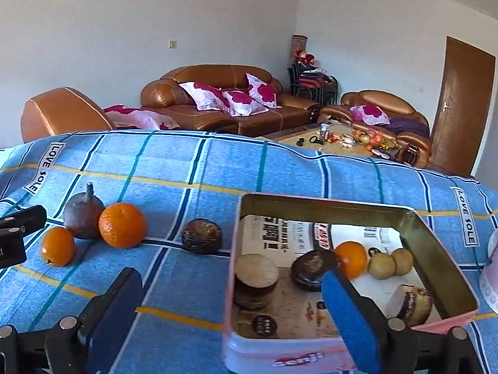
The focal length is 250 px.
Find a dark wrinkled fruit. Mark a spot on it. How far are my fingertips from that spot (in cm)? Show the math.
Where the fingertips would meet: at (232, 270), depth ≈ 12.9 cm
Dark wrinkled fruit: at (201, 235), depth ≈ 22.4 cm
Ahead = object depth − fingertip depth = 22.4 − 12.9 = 9.5 cm
Right of the fingertips ≈ -2.7 cm
Down from the fingertips ≈ -0.5 cm
Straight-line distance = √(ahead² + right² + down²) = √(9.5² + (-2.7)² + (-0.5)²) = 9.9 cm
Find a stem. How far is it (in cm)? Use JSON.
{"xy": [89, 190], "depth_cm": 21.6}
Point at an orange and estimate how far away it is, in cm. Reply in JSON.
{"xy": [351, 259], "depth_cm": 19.1}
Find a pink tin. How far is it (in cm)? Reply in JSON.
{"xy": [281, 357], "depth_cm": 11.6}
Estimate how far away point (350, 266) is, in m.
0.190
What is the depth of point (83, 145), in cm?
32.0
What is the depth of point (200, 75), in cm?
242.4
